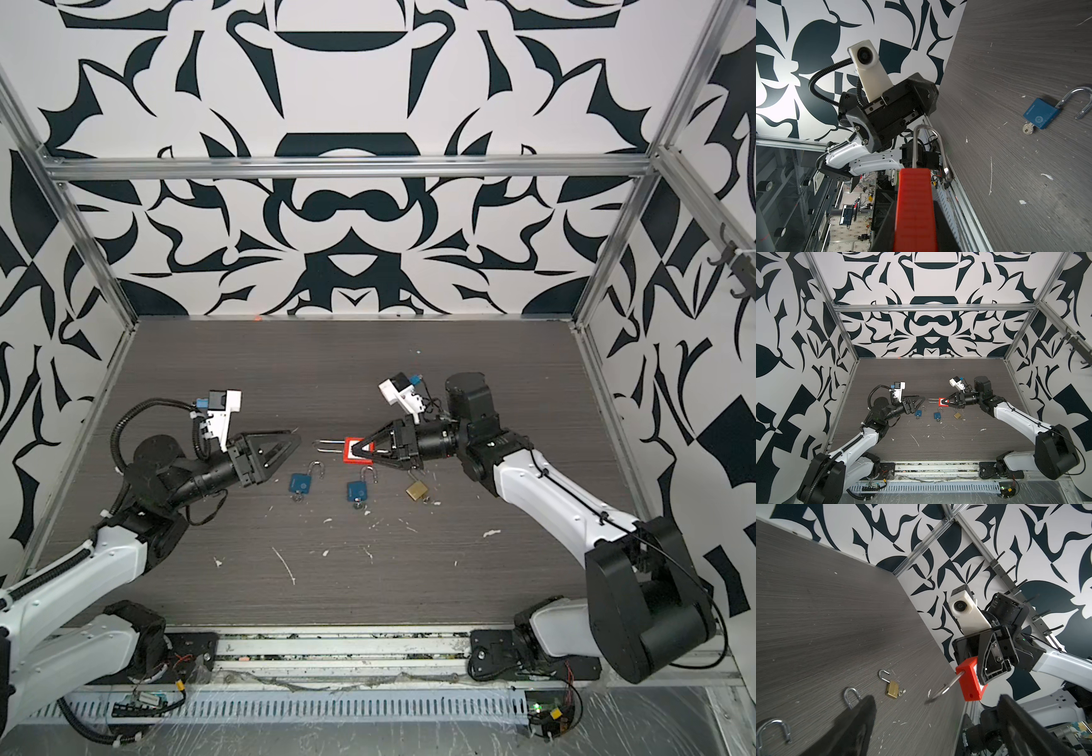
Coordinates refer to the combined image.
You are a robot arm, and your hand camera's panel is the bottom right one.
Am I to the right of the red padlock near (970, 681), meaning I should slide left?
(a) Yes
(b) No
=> b
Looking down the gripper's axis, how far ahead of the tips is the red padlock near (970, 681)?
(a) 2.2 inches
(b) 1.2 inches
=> a
